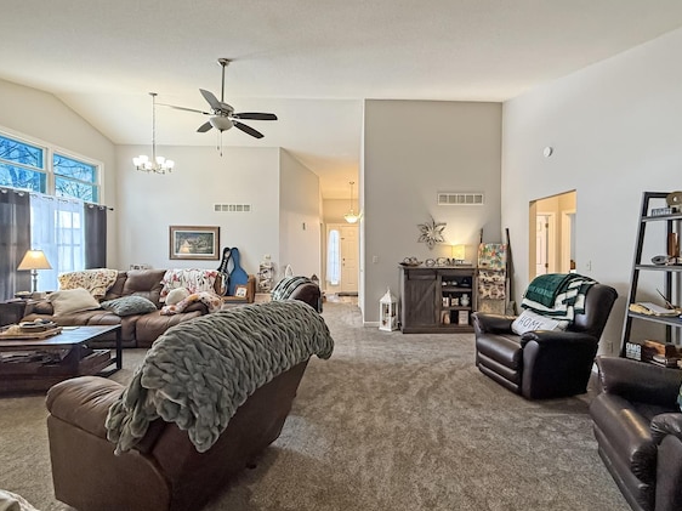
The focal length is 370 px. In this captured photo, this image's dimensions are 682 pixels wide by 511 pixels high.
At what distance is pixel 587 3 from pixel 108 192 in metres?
7.91

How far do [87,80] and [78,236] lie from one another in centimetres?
277

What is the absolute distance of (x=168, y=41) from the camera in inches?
151

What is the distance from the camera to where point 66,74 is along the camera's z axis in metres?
4.86

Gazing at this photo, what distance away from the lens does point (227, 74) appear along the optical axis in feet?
15.3

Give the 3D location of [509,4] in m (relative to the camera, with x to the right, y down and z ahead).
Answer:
(1.37, -2.05, 2.98)

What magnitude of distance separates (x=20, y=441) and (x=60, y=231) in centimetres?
465

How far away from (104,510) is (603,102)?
5.06m

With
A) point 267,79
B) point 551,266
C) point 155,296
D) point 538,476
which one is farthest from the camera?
point 551,266

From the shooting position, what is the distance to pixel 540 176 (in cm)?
486

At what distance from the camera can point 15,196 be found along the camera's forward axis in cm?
517

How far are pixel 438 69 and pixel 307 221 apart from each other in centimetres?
534

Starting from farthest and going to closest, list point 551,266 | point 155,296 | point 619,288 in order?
point 551,266 > point 155,296 > point 619,288

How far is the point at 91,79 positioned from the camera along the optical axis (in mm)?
4992

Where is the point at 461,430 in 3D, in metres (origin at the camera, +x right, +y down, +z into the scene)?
(0.85, 1.22, 2.59)

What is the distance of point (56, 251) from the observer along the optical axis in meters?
6.08

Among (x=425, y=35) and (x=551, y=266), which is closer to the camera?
(x=425, y=35)

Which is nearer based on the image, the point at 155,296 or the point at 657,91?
the point at 657,91

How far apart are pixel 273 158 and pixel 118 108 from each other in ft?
8.95

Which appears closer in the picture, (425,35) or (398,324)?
(425,35)

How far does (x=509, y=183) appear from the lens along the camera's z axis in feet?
18.8

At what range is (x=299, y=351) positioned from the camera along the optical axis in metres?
1.97

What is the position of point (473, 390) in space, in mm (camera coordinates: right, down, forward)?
(1192, 1203, 3310)
